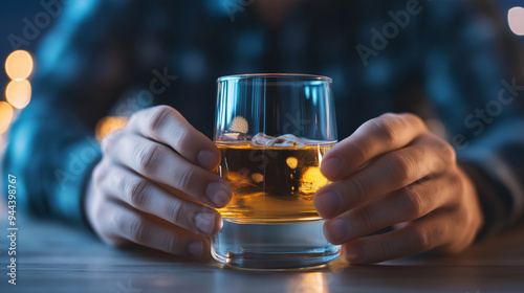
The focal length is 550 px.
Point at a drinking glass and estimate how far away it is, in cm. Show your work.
Location: (273, 168)
Edges: (270, 267), (275, 74)
Size in the image = √((275 − 270)² + (267 − 74)²) = 193 px
Actual size ≈ 10.5 cm
Distance = focal length × actual size / size in the image = 550 × 10.5 / 193 = 29.9 cm
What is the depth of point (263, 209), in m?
0.297
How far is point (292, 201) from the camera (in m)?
0.298
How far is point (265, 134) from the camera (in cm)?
29.7
